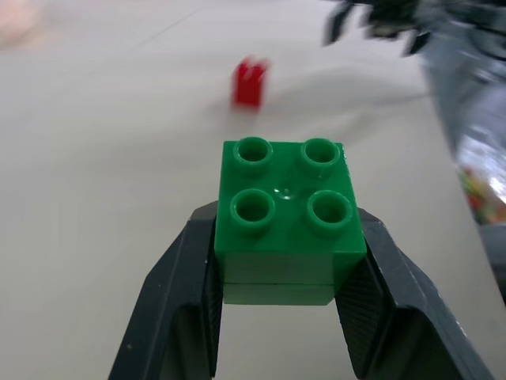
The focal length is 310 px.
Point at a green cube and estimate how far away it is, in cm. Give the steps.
Location: (288, 229)
Edges: (216, 219), (359, 223)
Size in pixels = √((359 − 216)² + (223 − 219)²) = 143 px
Actual size ≈ 3.2 cm
Depth = focal length × actual size / size in pixels = 310 × 3.2 / 143 = 6.9 cm
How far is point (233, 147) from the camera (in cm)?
7.8
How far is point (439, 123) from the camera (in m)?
0.326
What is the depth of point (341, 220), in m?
0.066
